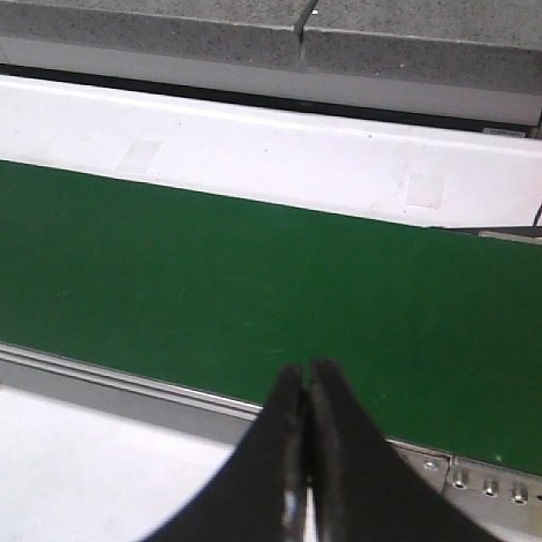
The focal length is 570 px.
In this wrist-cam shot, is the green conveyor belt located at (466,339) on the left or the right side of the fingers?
That's right.
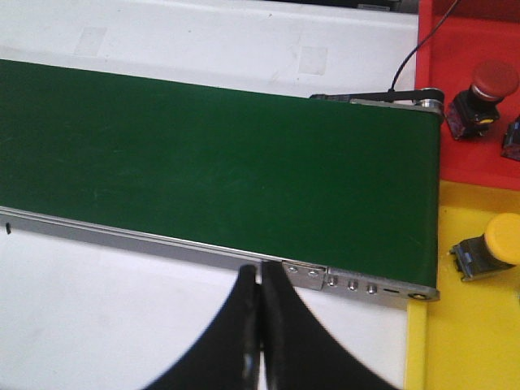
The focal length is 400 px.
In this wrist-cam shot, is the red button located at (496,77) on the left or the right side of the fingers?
That's right.
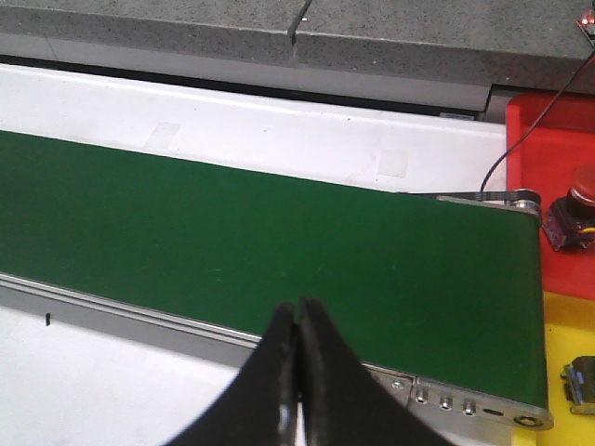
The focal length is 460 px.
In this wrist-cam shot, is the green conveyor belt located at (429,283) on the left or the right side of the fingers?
That's right.
